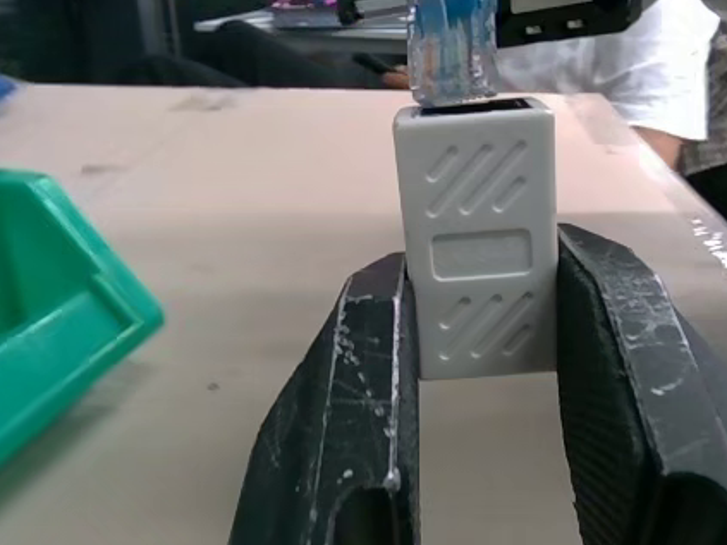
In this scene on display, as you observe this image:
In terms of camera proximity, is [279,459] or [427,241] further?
[427,241]

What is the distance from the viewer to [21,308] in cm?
24.4

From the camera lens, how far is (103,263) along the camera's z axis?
23.1 centimetres

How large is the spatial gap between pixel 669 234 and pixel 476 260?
0.319m

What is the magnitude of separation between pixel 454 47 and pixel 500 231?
0.024 metres

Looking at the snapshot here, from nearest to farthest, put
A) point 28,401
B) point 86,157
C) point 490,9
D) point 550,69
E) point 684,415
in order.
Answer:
point 684,415, point 490,9, point 28,401, point 86,157, point 550,69

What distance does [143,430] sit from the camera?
0.227 meters

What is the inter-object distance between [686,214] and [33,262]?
34.1cm

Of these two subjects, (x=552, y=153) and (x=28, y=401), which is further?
(x=28, y=401)

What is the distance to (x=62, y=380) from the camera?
21.0 centimetres

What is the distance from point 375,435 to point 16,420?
166 mm

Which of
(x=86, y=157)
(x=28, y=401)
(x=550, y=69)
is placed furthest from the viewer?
(x=550, y=69)

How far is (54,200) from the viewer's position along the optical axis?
230mm

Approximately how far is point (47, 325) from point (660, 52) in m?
0.842

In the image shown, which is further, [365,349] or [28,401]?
[28,401]

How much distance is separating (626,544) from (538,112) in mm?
50

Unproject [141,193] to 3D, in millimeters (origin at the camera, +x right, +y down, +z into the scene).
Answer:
(-137, -50, 433)

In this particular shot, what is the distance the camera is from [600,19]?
14.4cm

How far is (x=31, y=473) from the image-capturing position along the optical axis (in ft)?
0.694

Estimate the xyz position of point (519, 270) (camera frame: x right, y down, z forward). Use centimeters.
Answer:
(2.1, 0.0, 8.9)

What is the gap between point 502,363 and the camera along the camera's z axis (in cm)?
9.3

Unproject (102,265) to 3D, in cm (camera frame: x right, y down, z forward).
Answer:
(-8.5, -0.3, 23.0)

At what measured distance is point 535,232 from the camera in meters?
0.087
